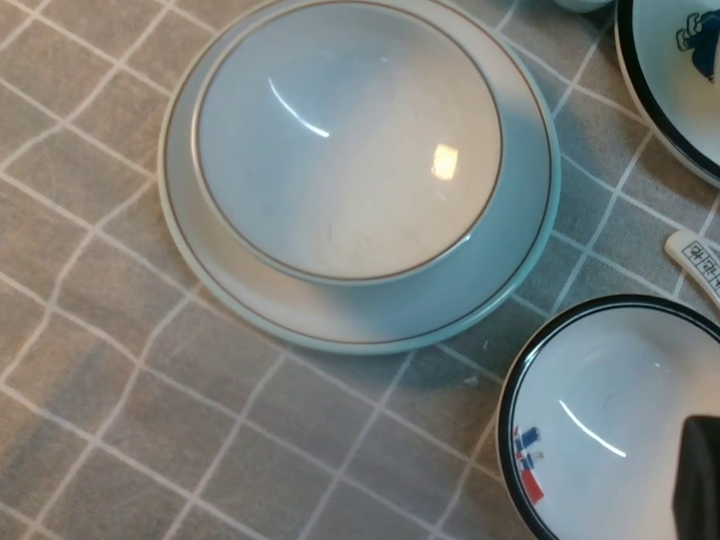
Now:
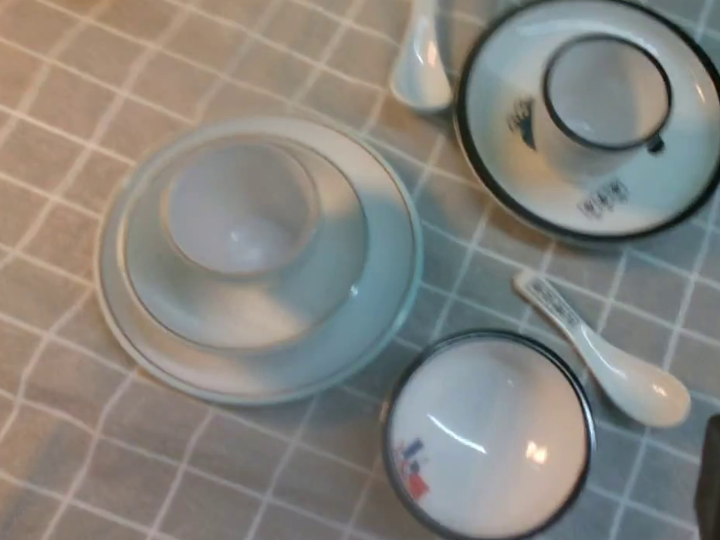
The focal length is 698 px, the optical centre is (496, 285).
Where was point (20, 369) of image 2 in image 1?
[56, 268]
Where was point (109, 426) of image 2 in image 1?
[155, 355]
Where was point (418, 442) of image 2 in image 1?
[533, 431]
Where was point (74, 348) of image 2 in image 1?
[123, 252]
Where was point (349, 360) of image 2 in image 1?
[458, 313]
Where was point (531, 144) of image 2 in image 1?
[706, 69]
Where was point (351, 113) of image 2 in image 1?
[482, 3]
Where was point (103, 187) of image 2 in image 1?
[178, 58]
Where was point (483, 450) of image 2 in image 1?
[619, 452]
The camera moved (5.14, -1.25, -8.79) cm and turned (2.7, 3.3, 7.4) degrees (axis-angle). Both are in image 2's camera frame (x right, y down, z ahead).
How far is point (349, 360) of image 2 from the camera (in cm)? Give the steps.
Same point in image 1: (458, 313)
Lens distortion: small
Corrected for the turn = (458, 313) rotated by (-2.7, -3.3, -7.4) degrees = (424, 353)
Parallax in x = 424 - 349 = 75 px
Pixels from centre = 424 - 496 = -72 px
Depth = (focal length × move right - pixels from centre × move ahead) / parallax = (698 × 5.14 - (-72) × (-8.79)) / 75 = (3587.72 - 632.88) / 75 = 2954.84 / 75 = 39.4 cm
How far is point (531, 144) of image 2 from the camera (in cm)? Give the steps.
Same point in image 1: (706, 69)
Lens distortion: small
Corrected for the turn = (706, 69) rotated by (-2.7, -3.3, -7.4) degrees = (634, 85)
Parallax in x = 634 - 531 = 103 px
Pixels from centre = 634 - 496 = 138 px
Depth = (focal length × move right - pixels from centre × move ahead) / parallax = (698 × 5.14 - 138 × (-8.79)) / 103 = (3587.72 - (-1213.02)) / 103 = 4800.74 / 103 = 46.6 cm
